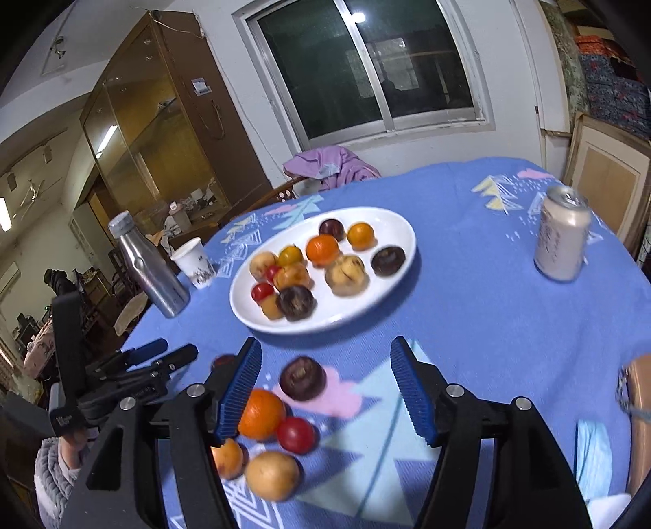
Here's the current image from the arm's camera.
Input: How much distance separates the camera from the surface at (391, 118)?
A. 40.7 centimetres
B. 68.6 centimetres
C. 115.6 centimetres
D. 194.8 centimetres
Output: C.
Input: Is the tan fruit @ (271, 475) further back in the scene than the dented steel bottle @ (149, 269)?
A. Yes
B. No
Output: B.
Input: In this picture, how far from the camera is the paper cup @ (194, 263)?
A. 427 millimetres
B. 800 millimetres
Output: A.
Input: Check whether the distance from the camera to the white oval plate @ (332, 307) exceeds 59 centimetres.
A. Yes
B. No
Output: B.
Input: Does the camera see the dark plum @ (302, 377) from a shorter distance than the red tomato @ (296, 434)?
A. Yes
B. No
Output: B.
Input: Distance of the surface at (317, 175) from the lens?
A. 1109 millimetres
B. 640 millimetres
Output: A.
